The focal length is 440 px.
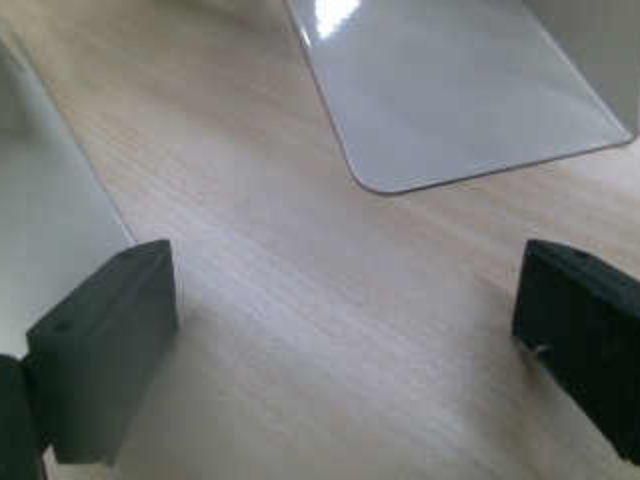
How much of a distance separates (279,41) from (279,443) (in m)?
0.127

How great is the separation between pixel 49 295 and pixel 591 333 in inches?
4.49

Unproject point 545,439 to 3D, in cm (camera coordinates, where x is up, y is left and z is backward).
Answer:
(-4.2, -4.7, -9.2)

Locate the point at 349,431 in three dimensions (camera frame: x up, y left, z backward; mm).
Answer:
(-40, -6, -92)

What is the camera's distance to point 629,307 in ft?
0.213

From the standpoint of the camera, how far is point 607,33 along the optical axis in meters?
0.156

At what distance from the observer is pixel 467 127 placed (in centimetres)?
13.3

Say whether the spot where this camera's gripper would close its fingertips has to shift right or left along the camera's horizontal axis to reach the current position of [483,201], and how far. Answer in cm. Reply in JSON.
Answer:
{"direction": "right", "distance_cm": 4.0}

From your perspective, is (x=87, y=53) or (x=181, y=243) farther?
(x=87, y=53)

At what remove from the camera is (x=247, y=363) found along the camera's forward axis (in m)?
0.098

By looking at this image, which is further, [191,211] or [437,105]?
[437,105]

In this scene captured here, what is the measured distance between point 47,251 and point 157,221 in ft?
0.094

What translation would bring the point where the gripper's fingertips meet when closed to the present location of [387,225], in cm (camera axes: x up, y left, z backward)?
(1.0, -1.3, -0.3)

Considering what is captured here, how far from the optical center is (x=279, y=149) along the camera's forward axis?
127 millimetres

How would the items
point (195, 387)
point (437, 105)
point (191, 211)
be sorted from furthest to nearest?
point (437, 105) > point (191, 211) > point (195, 387)

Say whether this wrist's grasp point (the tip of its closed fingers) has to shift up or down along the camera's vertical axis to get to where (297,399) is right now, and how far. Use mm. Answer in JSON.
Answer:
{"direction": "down", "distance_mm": 28}

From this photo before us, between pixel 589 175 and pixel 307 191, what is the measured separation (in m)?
0.080

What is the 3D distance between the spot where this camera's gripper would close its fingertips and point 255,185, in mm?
33

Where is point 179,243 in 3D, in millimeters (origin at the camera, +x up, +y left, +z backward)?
(-1, 37, -112)

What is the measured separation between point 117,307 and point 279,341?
0.044m

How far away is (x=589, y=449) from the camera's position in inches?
3.60

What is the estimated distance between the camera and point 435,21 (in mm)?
157

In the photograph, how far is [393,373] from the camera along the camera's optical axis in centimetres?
9.8

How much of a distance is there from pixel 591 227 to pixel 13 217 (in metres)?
0.155

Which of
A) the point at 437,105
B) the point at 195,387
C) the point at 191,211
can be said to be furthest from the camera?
the point at 437,105

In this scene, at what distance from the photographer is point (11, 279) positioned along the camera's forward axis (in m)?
0.106

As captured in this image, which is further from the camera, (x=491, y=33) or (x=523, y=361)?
(x=491, y=33)
